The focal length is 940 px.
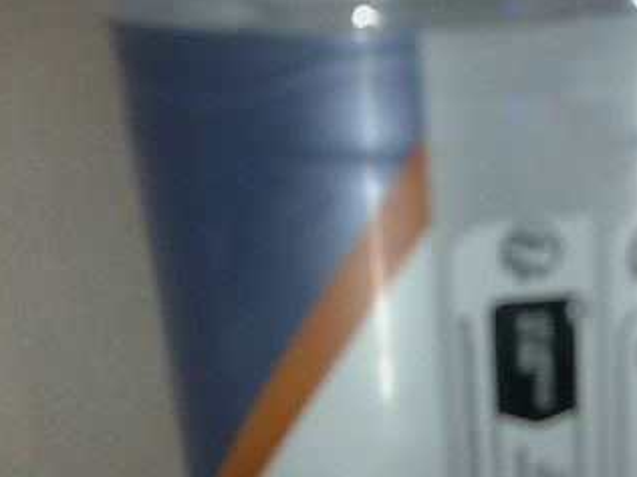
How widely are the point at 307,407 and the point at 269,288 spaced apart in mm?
14

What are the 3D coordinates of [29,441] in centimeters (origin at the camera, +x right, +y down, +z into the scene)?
(-4.8, 3.4, 16.6)

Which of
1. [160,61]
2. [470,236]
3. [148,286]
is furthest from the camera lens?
[148,286]

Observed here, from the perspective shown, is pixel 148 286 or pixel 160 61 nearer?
pixel 160 61

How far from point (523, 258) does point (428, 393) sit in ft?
0.058

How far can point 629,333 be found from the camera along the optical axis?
0.100m

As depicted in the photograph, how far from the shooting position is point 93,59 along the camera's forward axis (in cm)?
14.0

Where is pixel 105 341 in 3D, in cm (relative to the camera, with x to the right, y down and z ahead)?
(-3.4, 1.6, 15.7)

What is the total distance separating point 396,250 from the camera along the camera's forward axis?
0.100 meters

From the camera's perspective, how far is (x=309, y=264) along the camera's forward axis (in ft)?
0.345

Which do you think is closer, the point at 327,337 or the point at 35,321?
the point at 327,337

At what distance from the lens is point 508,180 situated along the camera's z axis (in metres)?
0.097

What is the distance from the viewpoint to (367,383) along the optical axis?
0.336 feet

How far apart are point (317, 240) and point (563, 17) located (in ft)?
0.120

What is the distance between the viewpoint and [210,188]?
4.58 inches

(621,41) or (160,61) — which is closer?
(621,41)

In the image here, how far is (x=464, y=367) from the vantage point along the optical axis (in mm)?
99

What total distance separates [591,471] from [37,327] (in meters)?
0.095

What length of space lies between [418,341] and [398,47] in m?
0.031

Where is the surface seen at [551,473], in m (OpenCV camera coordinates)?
(0.025, 0.026, 0.100)

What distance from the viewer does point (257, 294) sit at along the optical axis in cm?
11.1

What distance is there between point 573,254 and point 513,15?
27 mm

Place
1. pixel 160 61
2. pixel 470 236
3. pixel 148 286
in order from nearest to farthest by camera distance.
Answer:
pixel 470 236 < pixel 160 61 < pixel 148 286
